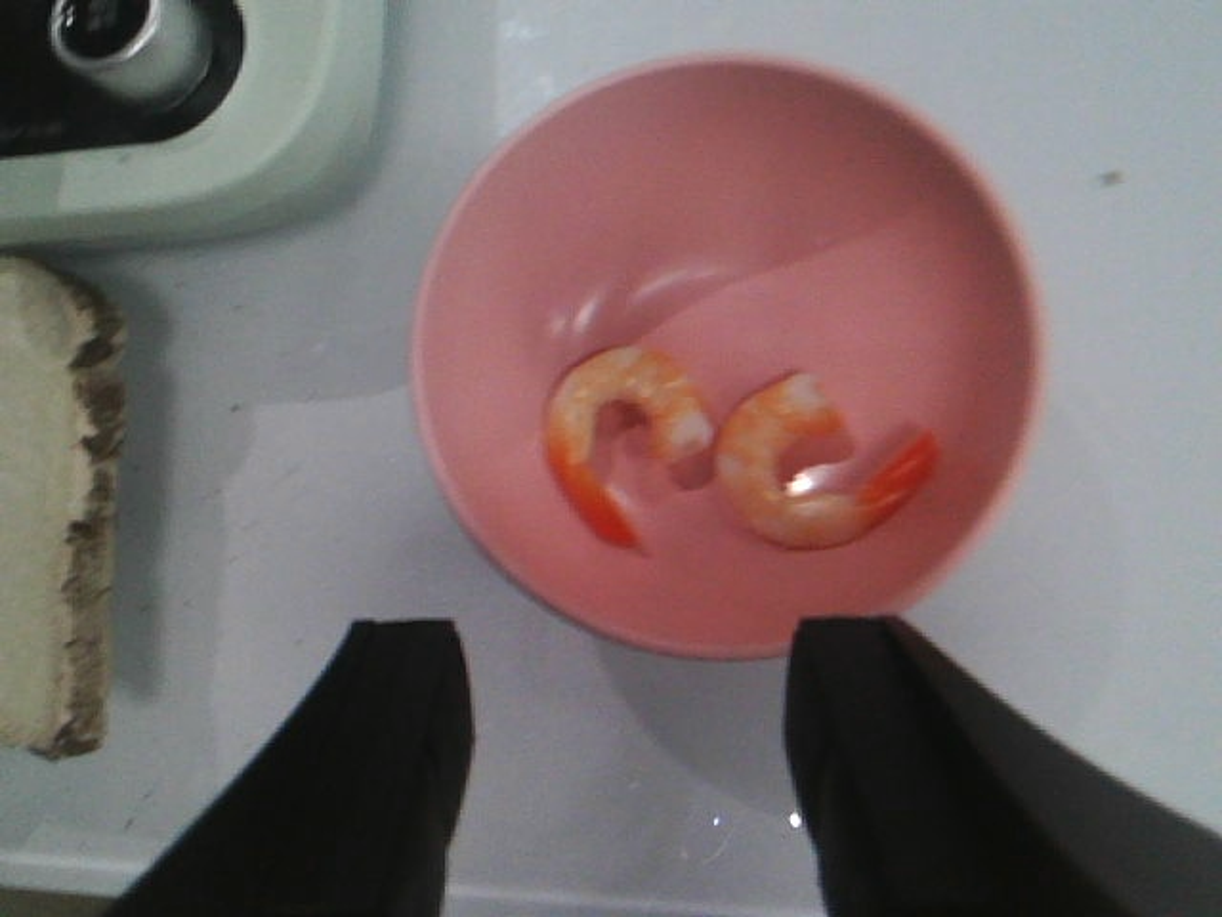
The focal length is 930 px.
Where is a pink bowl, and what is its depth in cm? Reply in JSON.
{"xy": [745, 214], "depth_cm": 24.1}
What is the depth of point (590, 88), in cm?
21.2
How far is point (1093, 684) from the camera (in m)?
0.22
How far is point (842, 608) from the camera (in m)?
0.19
